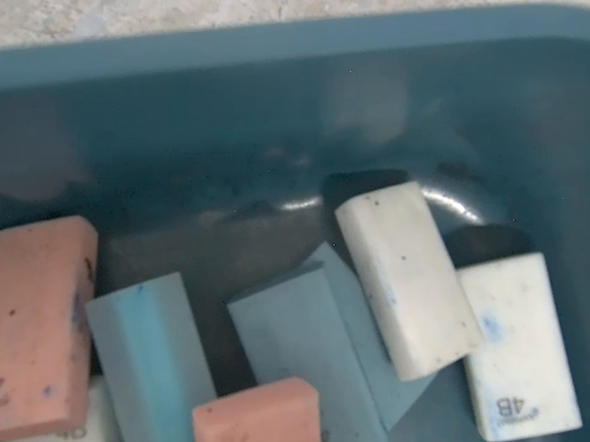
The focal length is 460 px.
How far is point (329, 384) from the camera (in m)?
0.10
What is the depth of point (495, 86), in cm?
8.5
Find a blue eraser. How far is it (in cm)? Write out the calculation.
Pixel: (143, 325)
Endpoints: (113, 404), (210, 376)
Span in the image = √((210 - 113)² + (404 - 376)²) = 101 px
True span ≈ 2.1 cm
Depth = focal length · true span / span in the image = 460 · 2.1 / 101 = 9.6 cm
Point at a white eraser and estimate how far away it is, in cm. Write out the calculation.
Pixel: (522, 388)
Endpoints: (465, 360), (561, 339)
Span in the image = √((561 - 465)² + (360 - 339)²) = 98 px
True span ≈ 2.5 cm
Depth = focal length · true span / span in the image = 460 · 2.5 / 98 = 11.7 cm
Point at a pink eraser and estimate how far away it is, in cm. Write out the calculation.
Pixel: (25, 365)
Endpoints: (15, 439), (30, 224)
Span in the image = √((30 - 15)² + (439 - 224)²) = 216 px
True span ≈ 4.4 cm
Depth = focal length · true span / span in the image = 460 · 4.4 / 216 = 9.4 cm
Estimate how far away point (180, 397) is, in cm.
9.7
